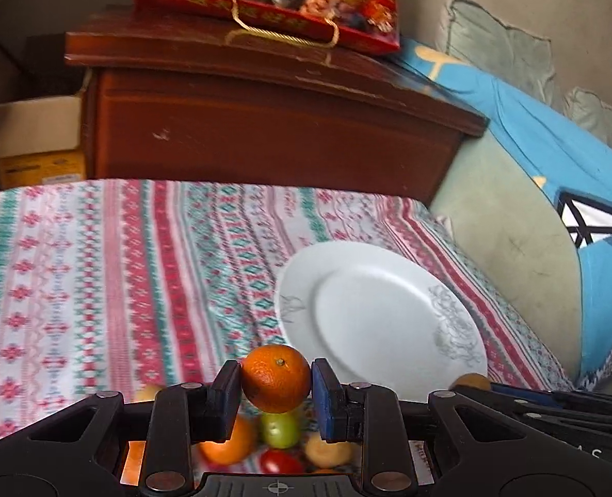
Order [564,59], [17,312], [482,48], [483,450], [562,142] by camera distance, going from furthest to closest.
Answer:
[564,59], [482,48], [562,142], [17,312], [483,450]

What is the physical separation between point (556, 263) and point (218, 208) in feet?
1.254

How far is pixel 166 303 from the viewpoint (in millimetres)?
274

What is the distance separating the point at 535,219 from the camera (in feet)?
1.329

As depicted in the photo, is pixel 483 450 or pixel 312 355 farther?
pixel 312 355

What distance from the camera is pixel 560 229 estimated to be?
373 mm

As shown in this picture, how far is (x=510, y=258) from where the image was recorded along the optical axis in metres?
0.438

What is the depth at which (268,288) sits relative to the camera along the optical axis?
318 millimetres

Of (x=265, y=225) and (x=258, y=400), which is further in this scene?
(x=265, y=225)

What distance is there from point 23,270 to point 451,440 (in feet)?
1.025

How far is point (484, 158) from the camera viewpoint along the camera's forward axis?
1.558ft

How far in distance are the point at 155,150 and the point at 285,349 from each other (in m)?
0.275

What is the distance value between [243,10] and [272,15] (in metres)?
0.043

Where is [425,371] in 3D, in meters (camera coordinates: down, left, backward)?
(0.101, -0.102, -0.300)

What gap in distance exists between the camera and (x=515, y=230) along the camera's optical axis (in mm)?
432

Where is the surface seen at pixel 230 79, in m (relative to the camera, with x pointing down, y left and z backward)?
(-0.157, 0.067, -0.326)

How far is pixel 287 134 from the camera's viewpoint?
0.388m

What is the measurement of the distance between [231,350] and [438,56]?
21.78 inches

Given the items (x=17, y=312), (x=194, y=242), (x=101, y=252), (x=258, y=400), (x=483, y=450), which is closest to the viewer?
(x=483, y=450)

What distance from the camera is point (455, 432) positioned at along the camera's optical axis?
0.240ft

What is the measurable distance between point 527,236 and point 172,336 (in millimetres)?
407

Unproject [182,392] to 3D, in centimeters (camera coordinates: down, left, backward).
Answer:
(3.9, 3.3, -9.5)

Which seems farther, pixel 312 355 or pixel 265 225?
pixel 265 225
